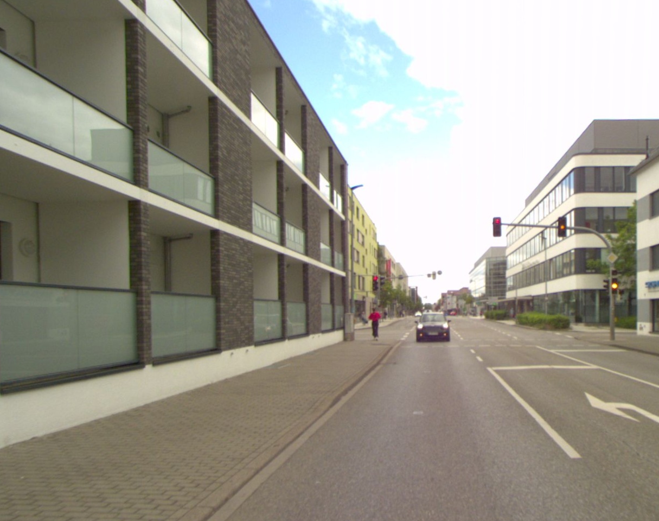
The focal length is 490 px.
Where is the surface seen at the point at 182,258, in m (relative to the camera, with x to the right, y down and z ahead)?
(-3.26, 0.03, 12.78)

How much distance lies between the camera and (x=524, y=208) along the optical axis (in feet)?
216

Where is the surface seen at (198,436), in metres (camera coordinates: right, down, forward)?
(-1.70, 2.41, 7.01)

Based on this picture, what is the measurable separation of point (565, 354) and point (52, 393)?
1523cm

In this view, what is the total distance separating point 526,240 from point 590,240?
80.4 ft

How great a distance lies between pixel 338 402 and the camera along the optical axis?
30.2 ft

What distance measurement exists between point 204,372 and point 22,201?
166 inches

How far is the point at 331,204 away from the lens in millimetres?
22976

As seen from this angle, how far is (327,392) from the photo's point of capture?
10286mm

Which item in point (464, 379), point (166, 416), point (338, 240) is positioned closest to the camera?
point (166, 416)

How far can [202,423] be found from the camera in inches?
307

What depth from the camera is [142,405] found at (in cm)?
861

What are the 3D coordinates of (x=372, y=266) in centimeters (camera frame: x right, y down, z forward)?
(745, 111, 7738)

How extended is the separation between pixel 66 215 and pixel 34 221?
541mm

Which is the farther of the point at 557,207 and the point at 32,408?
the point at 557,207

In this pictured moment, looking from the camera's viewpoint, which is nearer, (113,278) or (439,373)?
(113,278)

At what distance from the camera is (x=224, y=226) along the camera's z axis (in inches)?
474

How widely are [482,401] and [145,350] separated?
5.75 m

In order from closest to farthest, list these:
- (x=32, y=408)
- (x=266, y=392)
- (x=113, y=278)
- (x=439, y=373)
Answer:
(x=32, y=408), (x=113, y=278), (x=266, y=392), (x=439, y=373)

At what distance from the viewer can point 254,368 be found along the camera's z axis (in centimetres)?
1321

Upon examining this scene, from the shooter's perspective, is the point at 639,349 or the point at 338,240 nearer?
the point at 639,349

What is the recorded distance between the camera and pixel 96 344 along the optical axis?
8.00m

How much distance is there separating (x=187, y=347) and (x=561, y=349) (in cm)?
1446
